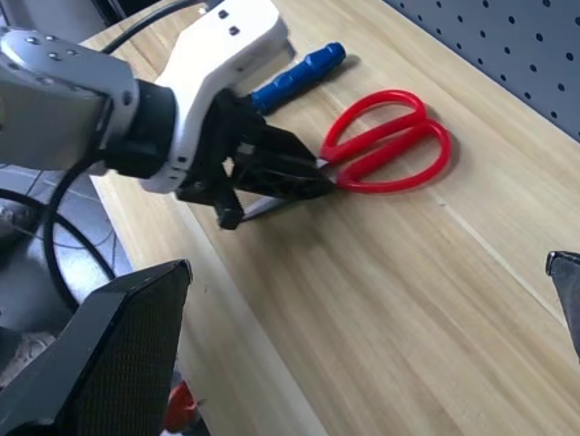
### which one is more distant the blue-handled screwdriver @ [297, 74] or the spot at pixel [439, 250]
The blue-handled screwdriver @ [297, 74] sits farther back.

